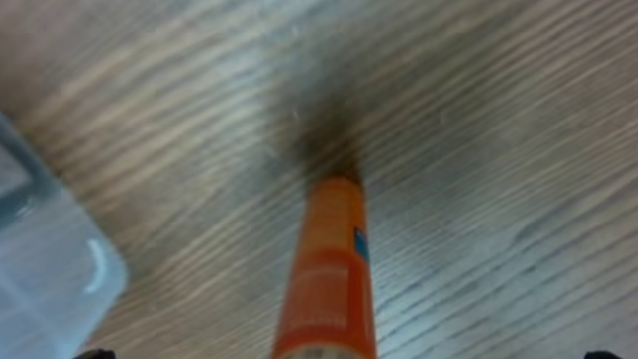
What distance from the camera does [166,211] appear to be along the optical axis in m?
0.232

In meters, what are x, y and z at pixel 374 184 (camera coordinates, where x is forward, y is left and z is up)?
(0.222, -0.026, -0.003)

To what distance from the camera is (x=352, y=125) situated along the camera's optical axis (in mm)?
214

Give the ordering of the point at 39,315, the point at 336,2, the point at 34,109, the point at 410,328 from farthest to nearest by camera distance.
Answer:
the point at 410,328
the point at 34,109
the point at 336,2
the point at 39,315

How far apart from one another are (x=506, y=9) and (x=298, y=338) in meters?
0.156

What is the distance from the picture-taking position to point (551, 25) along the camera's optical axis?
0.196 m

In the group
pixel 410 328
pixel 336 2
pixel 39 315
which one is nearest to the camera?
pixel 39 315

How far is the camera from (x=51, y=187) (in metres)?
0.224

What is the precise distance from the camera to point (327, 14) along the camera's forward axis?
200 mm

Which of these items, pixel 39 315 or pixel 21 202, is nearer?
pixel 39 315

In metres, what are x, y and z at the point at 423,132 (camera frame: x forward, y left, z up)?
(0.213, -0.047, 0.021)

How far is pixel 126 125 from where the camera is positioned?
0.722ft

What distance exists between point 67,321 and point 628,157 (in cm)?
24.7

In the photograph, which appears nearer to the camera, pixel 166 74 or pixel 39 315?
pixel 39 315

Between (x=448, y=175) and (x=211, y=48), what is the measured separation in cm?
11.8

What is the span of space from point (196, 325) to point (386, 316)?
9.9cm

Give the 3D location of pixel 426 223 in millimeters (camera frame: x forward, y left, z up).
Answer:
(226, -51, -21)

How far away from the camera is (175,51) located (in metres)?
0.208

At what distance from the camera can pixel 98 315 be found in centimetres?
20.9

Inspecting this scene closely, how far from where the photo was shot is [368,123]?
213 millimetres

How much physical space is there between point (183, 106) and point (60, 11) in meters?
0.061

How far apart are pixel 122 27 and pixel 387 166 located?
128 mm

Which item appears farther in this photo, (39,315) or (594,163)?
(594,163)
